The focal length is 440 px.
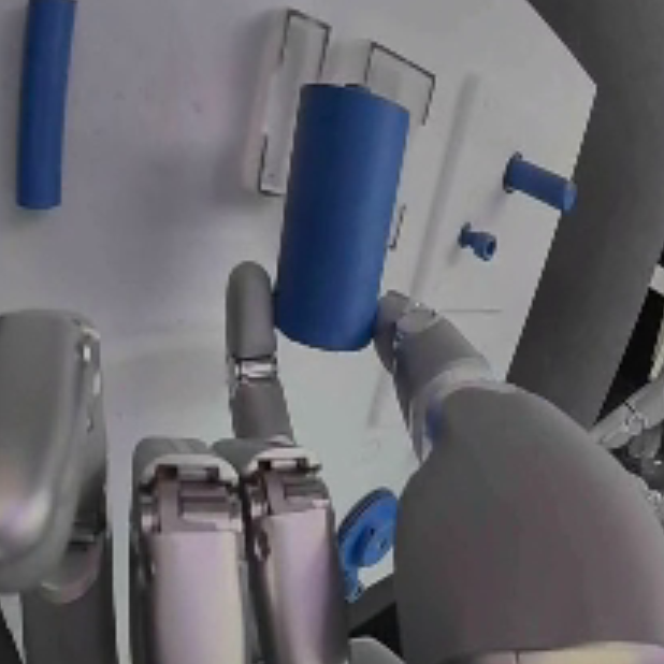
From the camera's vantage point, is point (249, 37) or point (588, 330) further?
point (588, 330)

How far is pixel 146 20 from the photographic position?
0.125 meters

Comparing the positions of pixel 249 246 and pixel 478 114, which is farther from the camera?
pixel 478 114

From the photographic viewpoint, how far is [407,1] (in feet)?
0.576

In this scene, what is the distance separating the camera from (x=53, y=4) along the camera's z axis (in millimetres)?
98

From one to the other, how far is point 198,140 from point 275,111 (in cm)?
2.9

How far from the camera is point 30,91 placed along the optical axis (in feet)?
0.339

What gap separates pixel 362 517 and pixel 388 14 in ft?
0.803

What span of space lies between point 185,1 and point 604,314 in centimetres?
53.6

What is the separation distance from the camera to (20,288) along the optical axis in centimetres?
13.0

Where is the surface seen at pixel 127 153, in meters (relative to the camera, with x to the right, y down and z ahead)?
(-0.071, -0.051, 0.138)

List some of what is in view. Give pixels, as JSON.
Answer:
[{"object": "thick blue cylinder", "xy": [333, 211]}]

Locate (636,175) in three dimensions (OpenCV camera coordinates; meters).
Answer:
(0.338, -0.150, 0.407)

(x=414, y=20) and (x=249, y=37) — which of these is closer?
(x=249, y=37)

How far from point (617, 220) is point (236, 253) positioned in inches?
16.97

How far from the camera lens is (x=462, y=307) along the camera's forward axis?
0.899ft

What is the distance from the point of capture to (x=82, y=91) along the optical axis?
122mm

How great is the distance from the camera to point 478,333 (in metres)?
0.301
